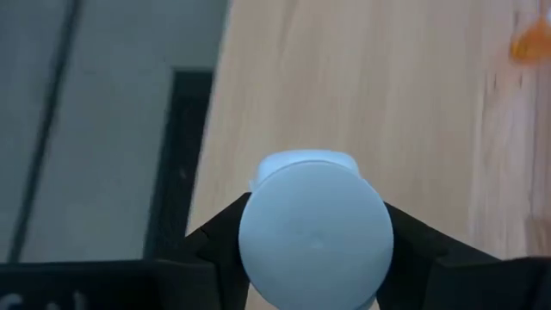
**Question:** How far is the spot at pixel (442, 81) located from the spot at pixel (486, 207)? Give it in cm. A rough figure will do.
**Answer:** 20 cm

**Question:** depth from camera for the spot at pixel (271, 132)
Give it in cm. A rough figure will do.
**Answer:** 22 cm

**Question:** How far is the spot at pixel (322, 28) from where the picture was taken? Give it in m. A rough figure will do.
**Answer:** 0.22 m

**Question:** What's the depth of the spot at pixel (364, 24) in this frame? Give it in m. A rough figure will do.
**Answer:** 0.22 m

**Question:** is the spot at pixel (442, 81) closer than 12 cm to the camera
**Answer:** no

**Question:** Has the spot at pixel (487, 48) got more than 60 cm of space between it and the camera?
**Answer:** no

